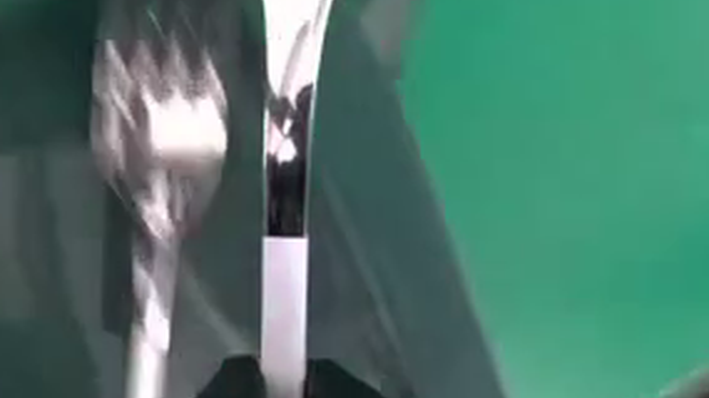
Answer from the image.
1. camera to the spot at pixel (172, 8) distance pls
178 mm
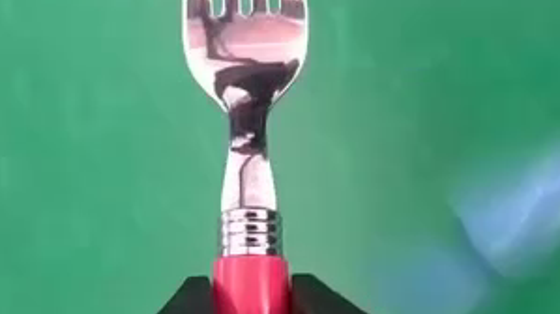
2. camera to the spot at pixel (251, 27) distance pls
122 mm
